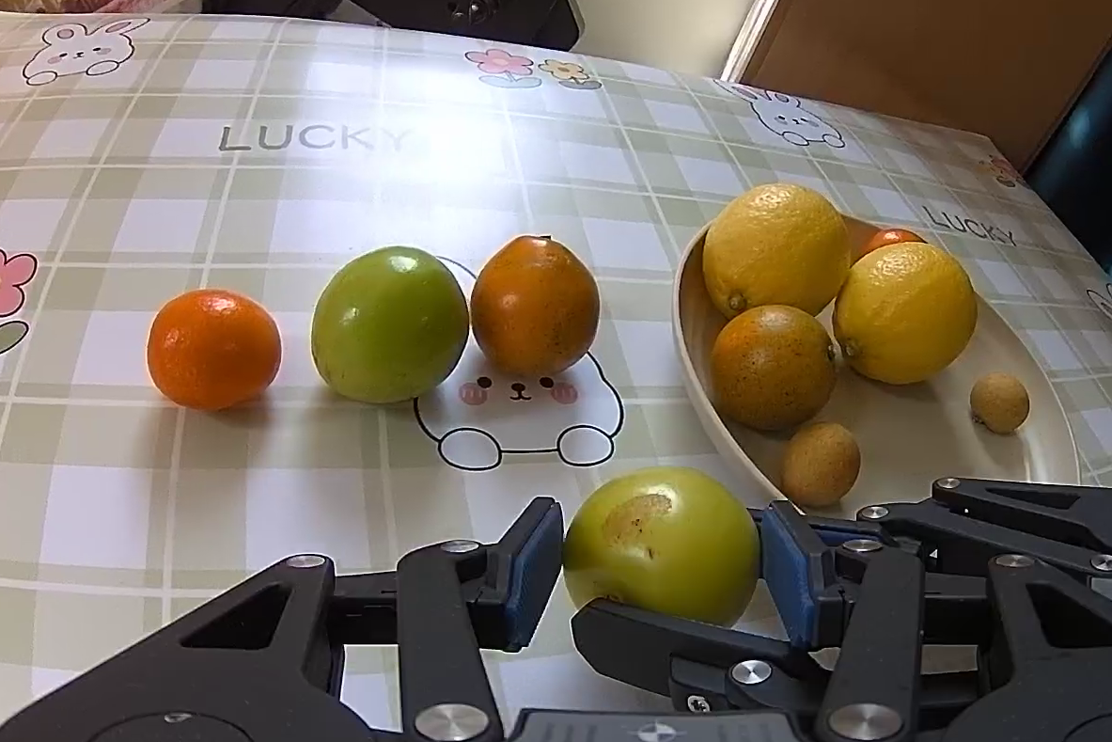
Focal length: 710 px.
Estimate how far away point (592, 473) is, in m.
0.218
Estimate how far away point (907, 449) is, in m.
0.268
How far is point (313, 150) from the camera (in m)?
0.272
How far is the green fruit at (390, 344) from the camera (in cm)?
20.0
